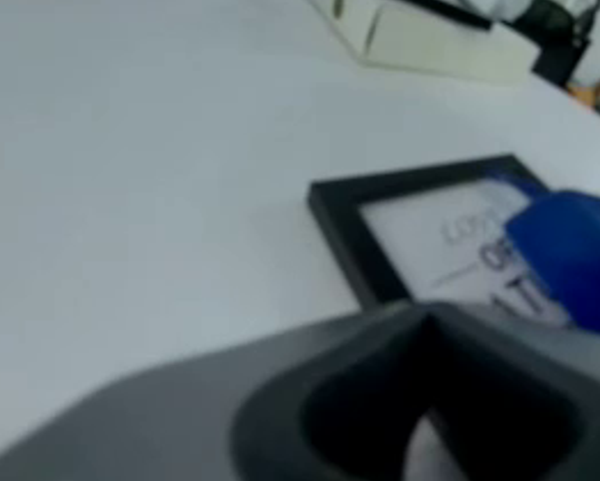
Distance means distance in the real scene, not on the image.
Q: Work out how far the point at (294,305) is from the point at (395,250).
A: 4.6 cm
Q: How far apart, point to point, are the point at (216,303) and the point at (285,172)?
A: 7.6 cm
Q: Range to the point at (395,250)?
A: 14.5 cm
Q: What's the as-the-crow-flies distance from the point at (420,280) to the point at (369,24)?
A: 23.3 cm
Q: Estimate depth: the point at (369,24).
A: 25.4 cm
Q: Need depth of the point at (285,172) from the camera.
A: 17.8 cm
